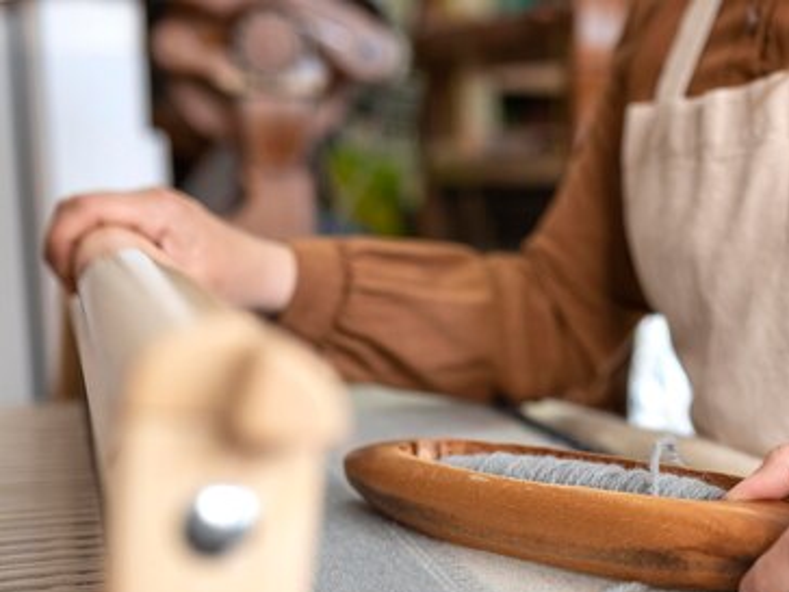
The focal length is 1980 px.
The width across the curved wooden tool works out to 5.5 centimeters.
